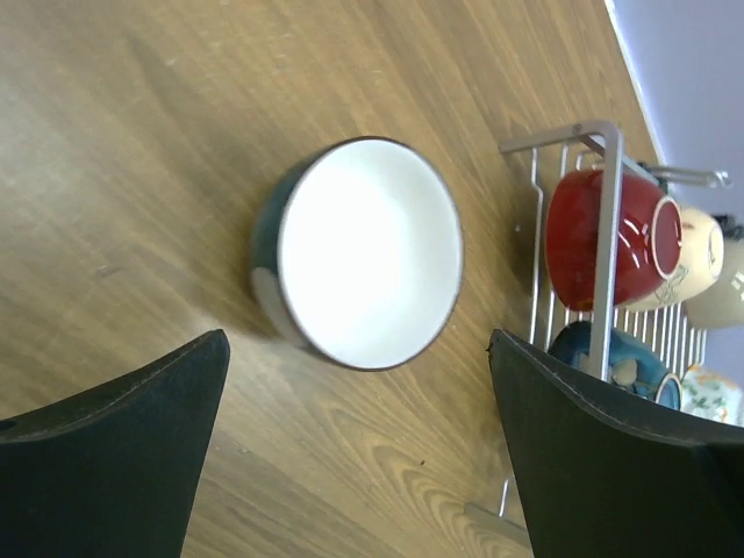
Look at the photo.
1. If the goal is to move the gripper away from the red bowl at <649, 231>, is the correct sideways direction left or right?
left
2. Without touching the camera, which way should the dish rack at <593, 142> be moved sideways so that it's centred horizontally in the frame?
left
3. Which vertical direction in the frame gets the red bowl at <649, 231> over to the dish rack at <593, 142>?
up
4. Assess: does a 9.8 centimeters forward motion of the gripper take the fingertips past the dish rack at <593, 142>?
Nope
